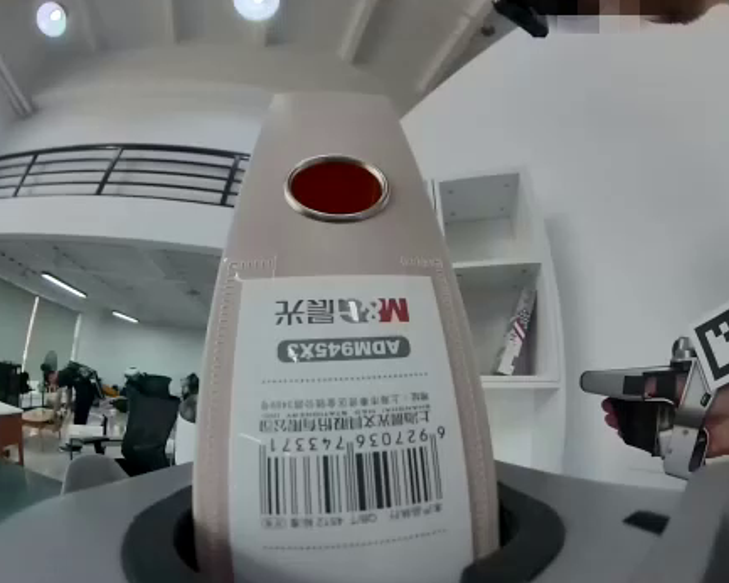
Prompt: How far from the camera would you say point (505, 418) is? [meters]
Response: It's roughly 0.76 meters from the lens.

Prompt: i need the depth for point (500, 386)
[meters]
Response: The depth is 0.55 meters.

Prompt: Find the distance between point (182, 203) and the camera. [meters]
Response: It's 2.20 meters away.

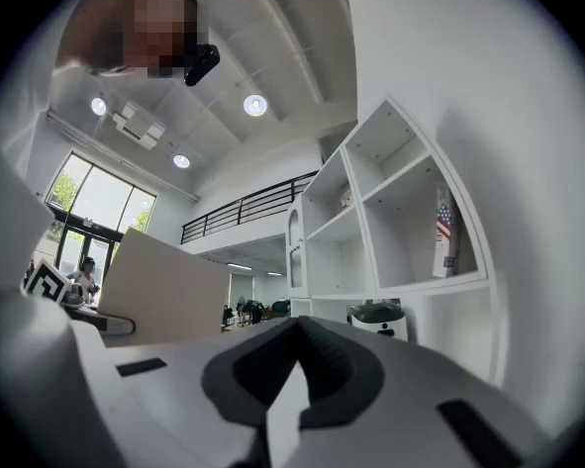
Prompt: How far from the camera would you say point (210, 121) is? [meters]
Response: It's roughly 3.88 meters from the lens.

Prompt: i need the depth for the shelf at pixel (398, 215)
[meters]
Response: The depth is 0.54 meters.

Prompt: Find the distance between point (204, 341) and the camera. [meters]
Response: It's 0.06 meters away.

